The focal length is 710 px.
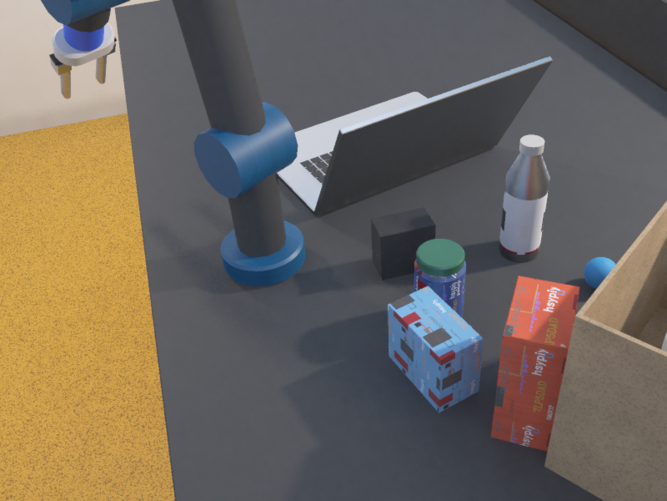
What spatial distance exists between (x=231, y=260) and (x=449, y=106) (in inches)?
14.61

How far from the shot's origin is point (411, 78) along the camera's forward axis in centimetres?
145.3

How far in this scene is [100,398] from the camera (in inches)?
80.10

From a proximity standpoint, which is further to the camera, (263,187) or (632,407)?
(263,187)

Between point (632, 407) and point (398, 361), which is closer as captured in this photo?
point (632, 407)

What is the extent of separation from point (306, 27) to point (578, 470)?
4.167 feet

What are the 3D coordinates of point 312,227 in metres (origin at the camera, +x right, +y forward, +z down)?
(-0.032, 1.089, -0.035)

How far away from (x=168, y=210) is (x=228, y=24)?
1.371 ft

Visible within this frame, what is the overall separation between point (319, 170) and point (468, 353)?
0.511 m

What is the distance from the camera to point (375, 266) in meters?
1.004

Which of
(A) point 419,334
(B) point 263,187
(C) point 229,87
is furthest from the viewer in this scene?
(B) point 263,187

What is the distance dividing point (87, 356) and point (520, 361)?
1.755m

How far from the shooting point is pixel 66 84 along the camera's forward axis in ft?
3.643

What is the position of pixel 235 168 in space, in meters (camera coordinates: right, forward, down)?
(-0.119, 0.863, -0.099)

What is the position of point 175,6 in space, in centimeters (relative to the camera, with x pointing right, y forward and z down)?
(-17.9, 80.6, -27.6)

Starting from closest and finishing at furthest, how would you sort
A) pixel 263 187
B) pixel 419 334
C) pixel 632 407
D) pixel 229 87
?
pixel 632 407, pixel 419 334, pixel 229 87, pixel 263 187

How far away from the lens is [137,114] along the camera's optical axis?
1.411 meters

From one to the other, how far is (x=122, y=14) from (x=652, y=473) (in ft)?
5.474

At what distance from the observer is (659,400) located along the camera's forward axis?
59.4cm

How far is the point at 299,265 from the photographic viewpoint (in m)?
1.007

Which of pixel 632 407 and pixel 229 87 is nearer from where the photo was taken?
pixel 632 407

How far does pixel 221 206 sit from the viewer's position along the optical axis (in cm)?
114.8

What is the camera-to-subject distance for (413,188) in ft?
3.777
